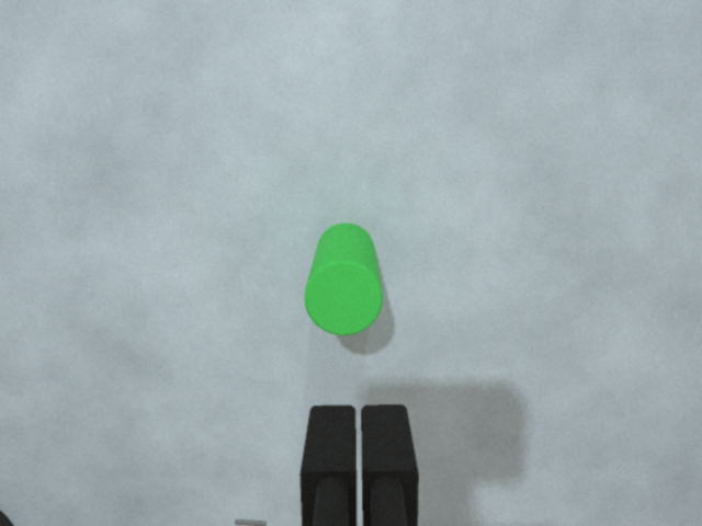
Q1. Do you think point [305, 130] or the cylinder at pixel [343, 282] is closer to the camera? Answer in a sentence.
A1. Checking point [305, 130] against the cylinder at pixel [343, 282], the one with less depth is the cylinder at pixel [343, 282].

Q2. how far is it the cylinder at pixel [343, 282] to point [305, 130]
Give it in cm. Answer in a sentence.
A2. The straight-line distance between the cylinder at pixel [343, 282] and point [305, 130] is 9.7 cm.

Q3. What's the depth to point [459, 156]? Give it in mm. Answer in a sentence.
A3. From the lens, point [459, 156] is about 277 mm away.

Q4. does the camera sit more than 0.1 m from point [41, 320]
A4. yes

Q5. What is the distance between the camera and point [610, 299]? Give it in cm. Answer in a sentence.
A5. The depth of point [610, 299] is 29.5 cm.

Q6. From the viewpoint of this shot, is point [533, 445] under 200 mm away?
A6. no

